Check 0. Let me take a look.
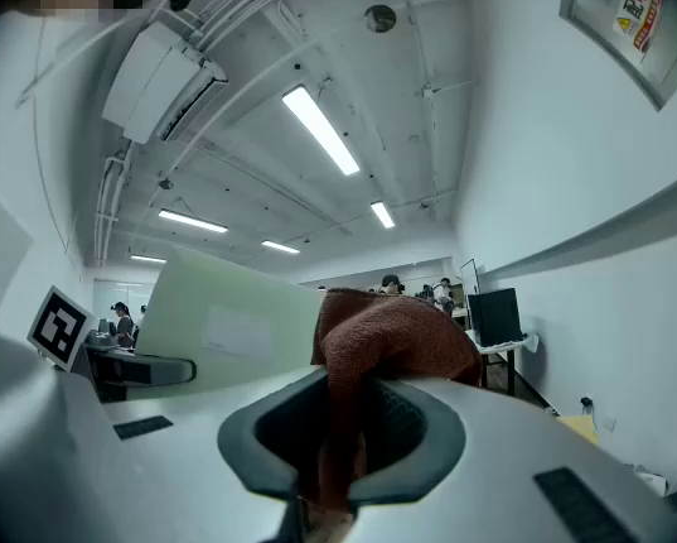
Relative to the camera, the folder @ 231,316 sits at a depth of 24 cm.
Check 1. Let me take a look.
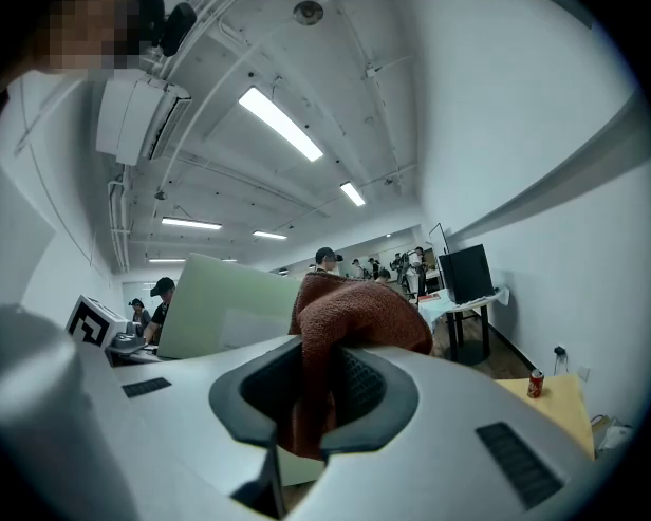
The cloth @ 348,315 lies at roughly 9 cm from the camera.
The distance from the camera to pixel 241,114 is 144 cm.
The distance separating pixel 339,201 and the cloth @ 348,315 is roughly 456 cm.
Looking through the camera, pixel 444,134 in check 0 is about 197 cm away.
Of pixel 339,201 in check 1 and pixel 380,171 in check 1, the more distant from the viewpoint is pixel 339,201 in check 1.
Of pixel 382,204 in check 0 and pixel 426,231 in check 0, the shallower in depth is pixel 382,204 in check 0.
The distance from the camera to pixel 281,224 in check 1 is 482 cm.
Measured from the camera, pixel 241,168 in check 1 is 244 cm away.
